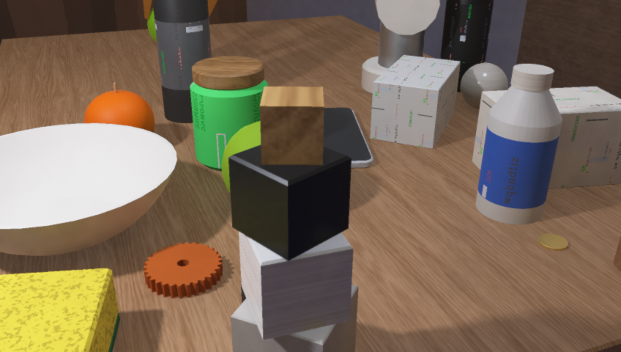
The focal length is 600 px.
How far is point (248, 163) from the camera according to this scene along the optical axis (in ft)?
0.883

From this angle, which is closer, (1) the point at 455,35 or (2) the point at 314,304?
(2) the point at 314,304

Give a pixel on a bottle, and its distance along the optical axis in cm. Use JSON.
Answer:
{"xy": [520, 148], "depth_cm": 46.3}

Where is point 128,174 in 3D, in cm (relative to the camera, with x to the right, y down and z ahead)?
(-16.1, -0.1, 52.6)

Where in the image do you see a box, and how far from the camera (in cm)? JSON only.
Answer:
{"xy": [414, 100], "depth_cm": 61.6}

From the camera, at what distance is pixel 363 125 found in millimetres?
689

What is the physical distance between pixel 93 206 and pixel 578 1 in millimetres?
2382

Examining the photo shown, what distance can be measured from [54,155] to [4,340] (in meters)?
0.262

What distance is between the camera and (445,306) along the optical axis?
1.296 feet

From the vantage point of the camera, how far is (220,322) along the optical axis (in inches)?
14.93

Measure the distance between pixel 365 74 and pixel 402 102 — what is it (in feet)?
0.580

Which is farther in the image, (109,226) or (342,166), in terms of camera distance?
(109,226)

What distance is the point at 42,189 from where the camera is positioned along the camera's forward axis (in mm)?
520

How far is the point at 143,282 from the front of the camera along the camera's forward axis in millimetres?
416

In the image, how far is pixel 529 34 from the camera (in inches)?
105.38

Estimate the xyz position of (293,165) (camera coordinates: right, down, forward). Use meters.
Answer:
(-0.008, -0.005, 0.267)

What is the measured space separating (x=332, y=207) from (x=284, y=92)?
58 millimetres

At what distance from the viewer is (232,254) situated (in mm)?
448

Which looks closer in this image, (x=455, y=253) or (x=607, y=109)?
(x=455, y=253)

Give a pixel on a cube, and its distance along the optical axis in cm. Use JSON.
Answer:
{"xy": [297, 286], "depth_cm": 28.1}

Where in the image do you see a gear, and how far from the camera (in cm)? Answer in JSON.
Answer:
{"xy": [183, 270], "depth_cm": 41.2}
